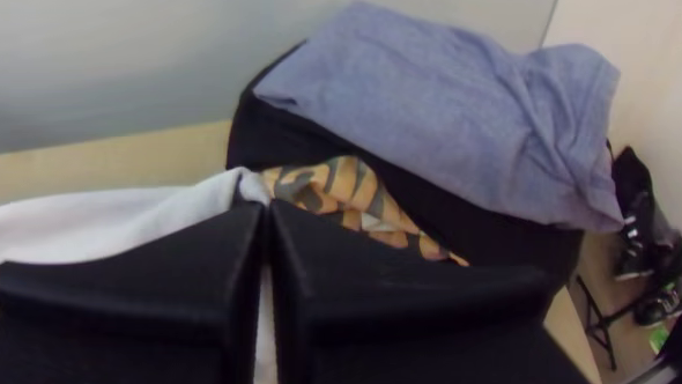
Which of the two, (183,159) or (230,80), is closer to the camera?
(183,159)

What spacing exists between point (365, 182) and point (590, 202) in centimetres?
16.6

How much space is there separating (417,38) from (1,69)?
592 millimetres

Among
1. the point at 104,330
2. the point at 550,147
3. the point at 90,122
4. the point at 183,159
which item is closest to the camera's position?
the point at 104,330

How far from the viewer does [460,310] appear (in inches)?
1.71

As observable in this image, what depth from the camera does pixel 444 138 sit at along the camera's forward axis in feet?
0.898

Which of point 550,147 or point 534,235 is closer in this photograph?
point 550,147

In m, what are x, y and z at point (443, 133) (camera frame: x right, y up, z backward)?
(0.073, 0.039, -0.275)

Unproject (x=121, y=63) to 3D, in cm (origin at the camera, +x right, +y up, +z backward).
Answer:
(-31.4, 17.8, -48.6)

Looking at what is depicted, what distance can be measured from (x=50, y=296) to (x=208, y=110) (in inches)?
24.16

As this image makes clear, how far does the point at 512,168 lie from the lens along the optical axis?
0.255m

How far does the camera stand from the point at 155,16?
0.447m

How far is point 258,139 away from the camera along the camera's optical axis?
314mm

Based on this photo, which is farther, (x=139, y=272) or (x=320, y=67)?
(x=320, y=67)

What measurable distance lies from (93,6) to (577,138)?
0.555 meters

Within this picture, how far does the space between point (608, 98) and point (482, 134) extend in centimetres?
11.3

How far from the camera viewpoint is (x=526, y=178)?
0.834 ft

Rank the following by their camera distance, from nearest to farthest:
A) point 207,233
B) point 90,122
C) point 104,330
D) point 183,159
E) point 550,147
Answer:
point 104,330
point 207,233
point 550,147
point 183,159
point 90,122

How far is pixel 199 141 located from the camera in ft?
1.507

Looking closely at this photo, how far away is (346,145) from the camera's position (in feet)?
0.978

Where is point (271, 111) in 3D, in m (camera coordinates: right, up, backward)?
(-0.057, 0.066, -0.319)

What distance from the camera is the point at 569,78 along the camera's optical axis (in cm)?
27.2

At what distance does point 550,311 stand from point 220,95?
0.544 metres
